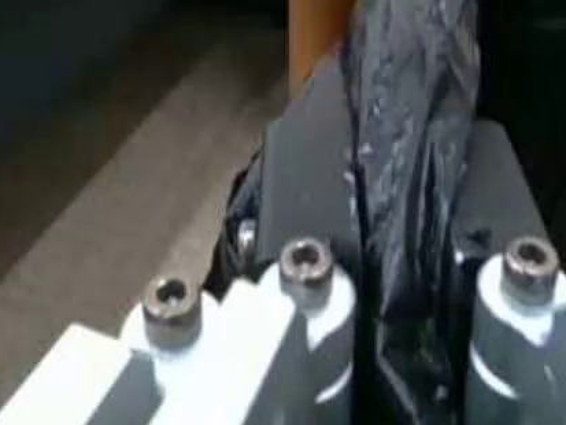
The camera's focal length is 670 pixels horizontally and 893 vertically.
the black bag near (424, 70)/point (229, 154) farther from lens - point (229, 154)
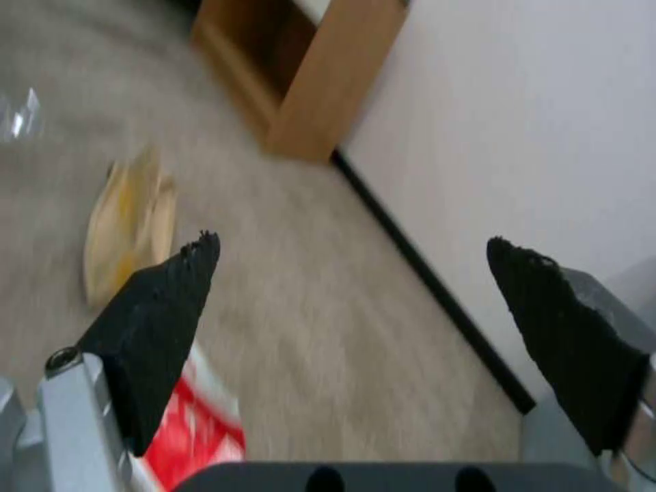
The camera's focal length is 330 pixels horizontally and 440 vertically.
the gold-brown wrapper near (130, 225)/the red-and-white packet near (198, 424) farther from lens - the gold-brown wrapper
